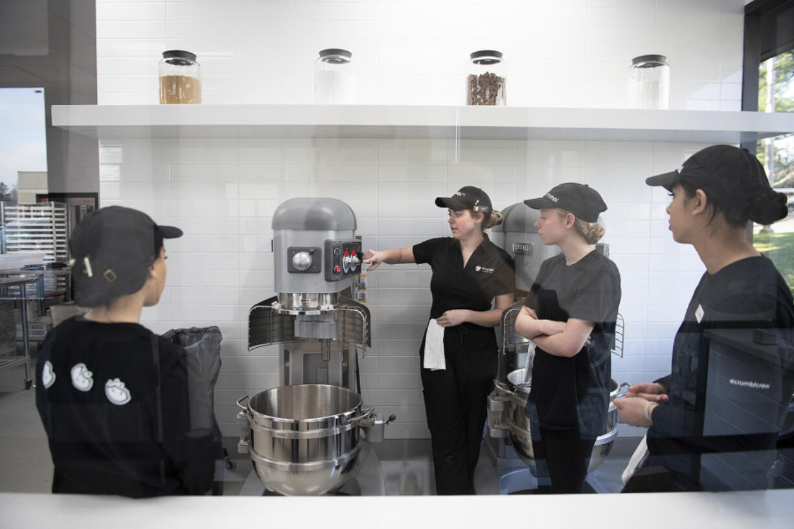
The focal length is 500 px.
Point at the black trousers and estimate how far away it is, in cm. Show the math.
Location: (458, 406)
Endpoints: (449, 493), (467, 326)
Span in the image = √((467 - 449)² + (493 - 326)²) = 168 px
Actual span ≈ 82.3 cm
Distance = focal length · actual span / span in the image = 500 · 82.3 / 168 = 244.9 cm
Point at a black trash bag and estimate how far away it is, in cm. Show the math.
Location: (200, 371)
Endpoints: (196, 327), (206, 429)
Span in the image = √((206 - 196)² + (429 - 327)²) = 102 px
Actual span ≈ 44.3 cm
Distance = focal length · actual span / span in the image = 500 · 44.3 / 102 = 217.2 cm
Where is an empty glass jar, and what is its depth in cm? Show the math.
Location: (334, 78)
Endpoints: (334, 104), (335, 48)
Span in the image = √((335 - 334)² + (104 - 48)²) = 56 px
Actual span ≈ 25.5 cm
Distance = focal length · actual span / span in the image = 500 · 25.5 / 56 = 227.7 cm
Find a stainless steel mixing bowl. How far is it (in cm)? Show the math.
Location: (304, 436)
Endpoints: (249, 450), (371, 416)
Span in the image = √((371 - 249)² + (450 - 416)²) = 127 px
Actual span ≈ 57.8 cm
Distance = focal length · actual span / span in the image = 500 · 57.8 / 127 = 227.6 cm
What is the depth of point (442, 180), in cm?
231.5
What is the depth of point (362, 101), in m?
2.32
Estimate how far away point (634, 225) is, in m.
2.32
